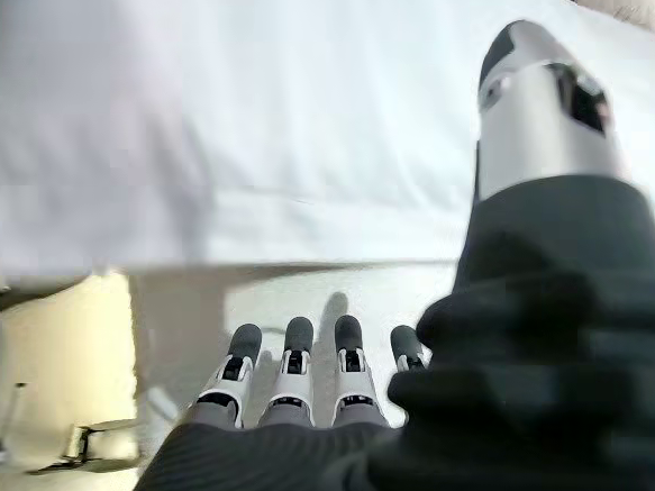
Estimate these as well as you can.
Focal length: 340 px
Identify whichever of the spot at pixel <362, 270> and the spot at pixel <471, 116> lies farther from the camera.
The farther one is the spot at pixel <471, 116>.
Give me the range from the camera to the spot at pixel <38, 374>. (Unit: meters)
Somewhere near 0.531 m.
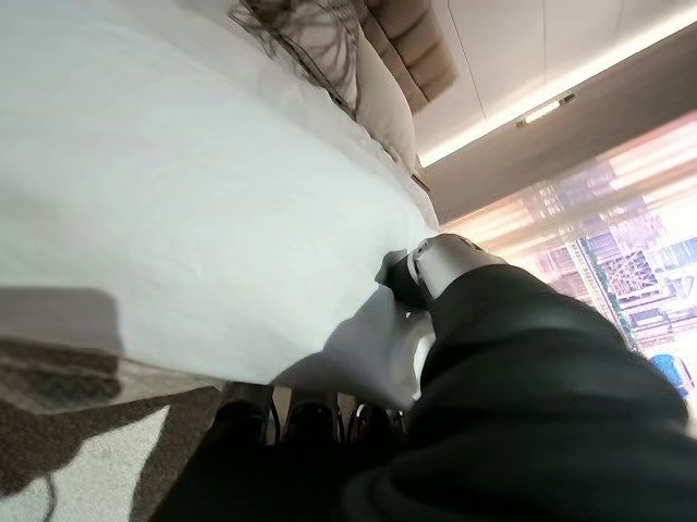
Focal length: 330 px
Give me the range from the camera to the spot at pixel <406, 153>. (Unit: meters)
Somewhere near 1.570 m.
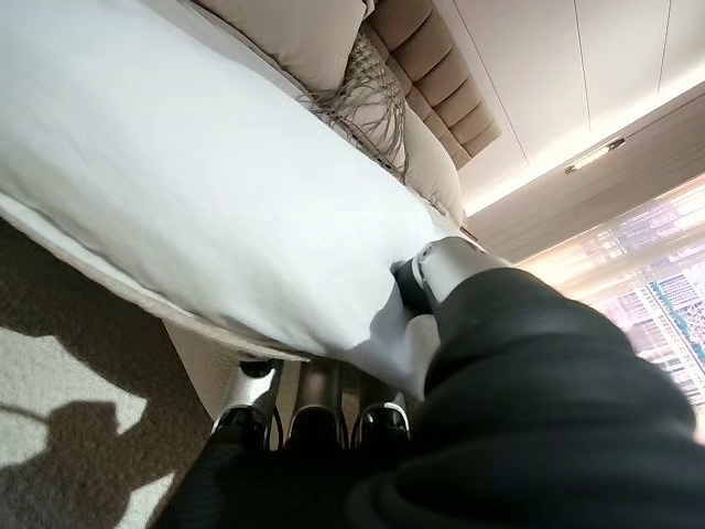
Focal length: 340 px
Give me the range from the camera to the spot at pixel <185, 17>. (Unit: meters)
Somewhere near 0.644 m.
